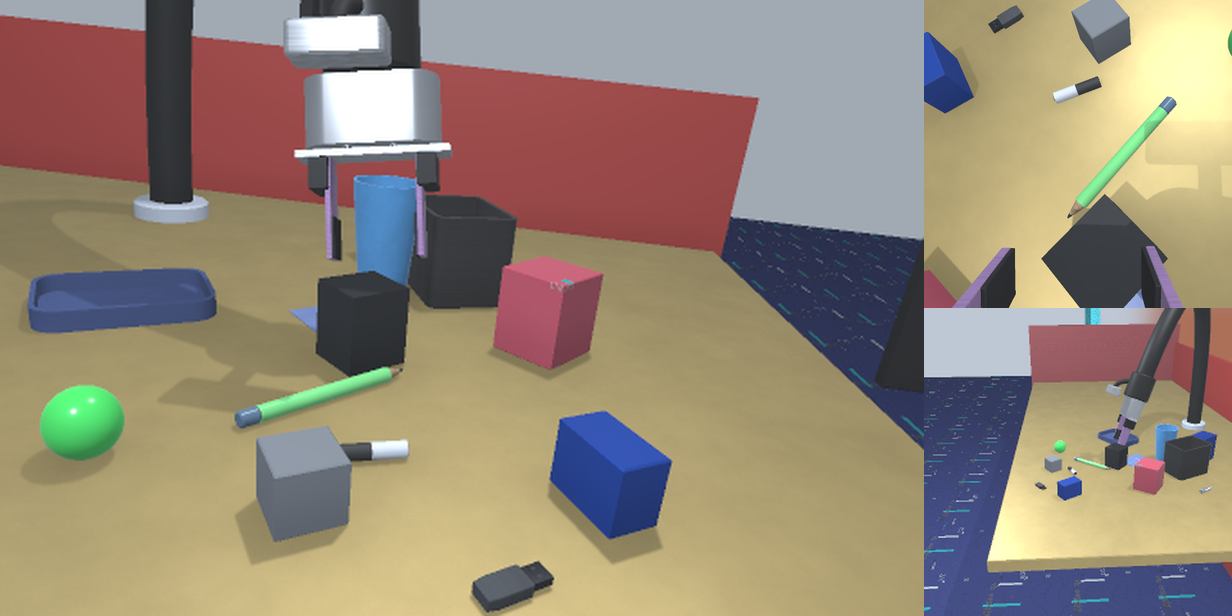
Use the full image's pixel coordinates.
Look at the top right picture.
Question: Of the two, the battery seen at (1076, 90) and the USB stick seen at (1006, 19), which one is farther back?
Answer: The USB stick, by depth.

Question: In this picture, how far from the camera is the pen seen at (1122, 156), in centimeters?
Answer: 20.7 cm, roughly.

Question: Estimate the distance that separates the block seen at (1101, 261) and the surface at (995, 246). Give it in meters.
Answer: The distance is about 0.114 m.

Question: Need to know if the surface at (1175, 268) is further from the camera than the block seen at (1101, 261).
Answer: yes

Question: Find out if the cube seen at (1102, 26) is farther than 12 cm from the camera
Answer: yes

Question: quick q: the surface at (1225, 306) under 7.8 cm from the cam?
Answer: no

